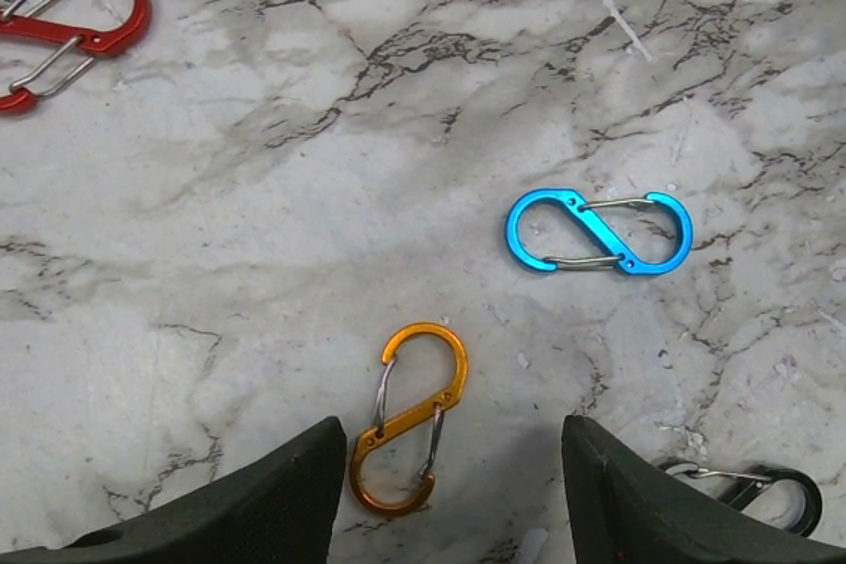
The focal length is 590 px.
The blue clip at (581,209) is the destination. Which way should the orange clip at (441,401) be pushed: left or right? Right
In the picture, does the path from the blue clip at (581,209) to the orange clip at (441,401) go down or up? Down
